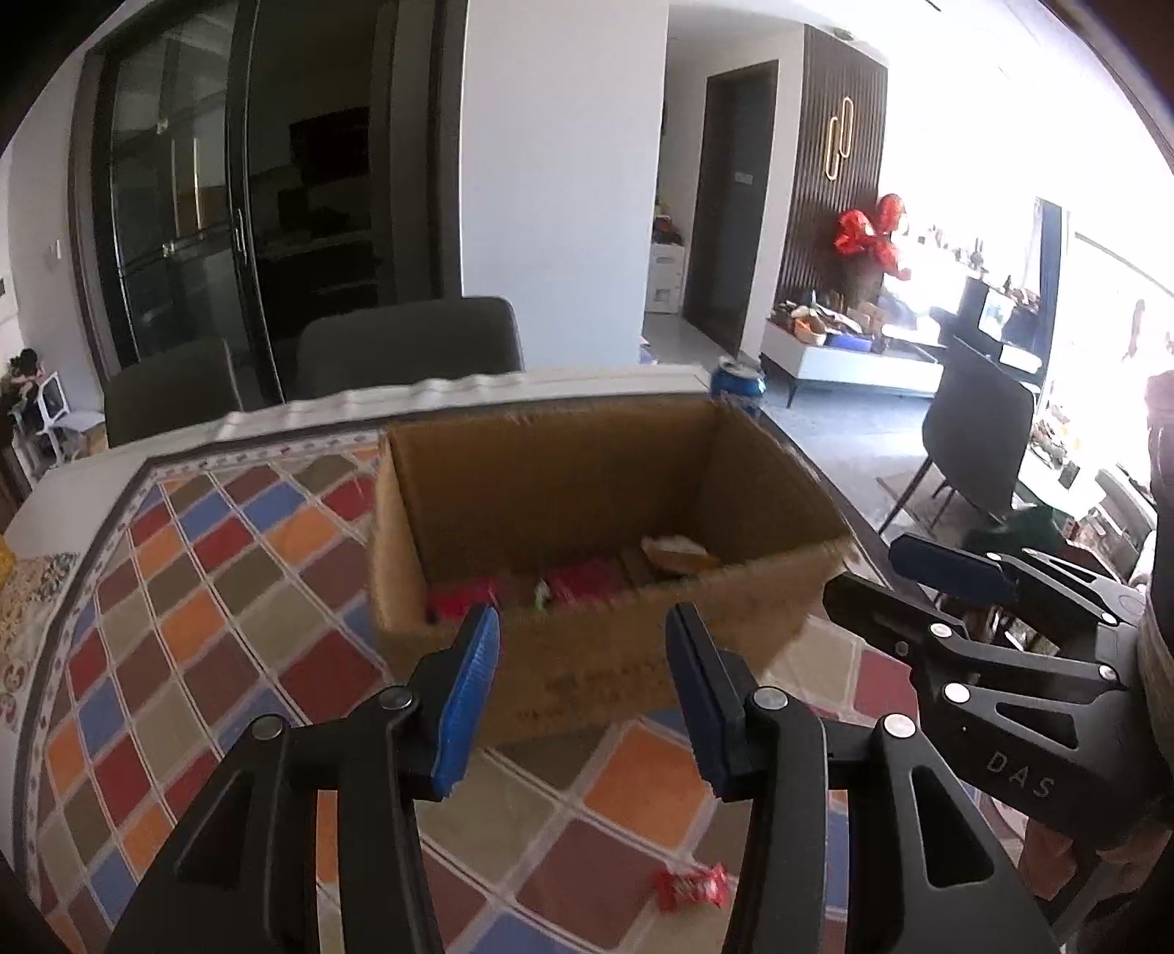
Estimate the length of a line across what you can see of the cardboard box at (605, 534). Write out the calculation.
Physical size ≈ 19.5 cm
Opposite edges: (586, 403), (631, 715)
Size in the image = √((631 − 586)² + (715 − 403)²) = 315 px
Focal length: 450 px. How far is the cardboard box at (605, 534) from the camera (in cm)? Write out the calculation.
Depth = focal length × physical size / size in the image = 450 × 19.5 / 315 = 27.9 cm
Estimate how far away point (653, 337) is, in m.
2.98
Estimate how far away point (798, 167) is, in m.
1.72
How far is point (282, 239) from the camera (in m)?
2.38
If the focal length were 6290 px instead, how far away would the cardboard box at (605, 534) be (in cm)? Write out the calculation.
Depth = focal length × physical size / size in the image = 6290 × 19.5 / 315 = 389.4 cm
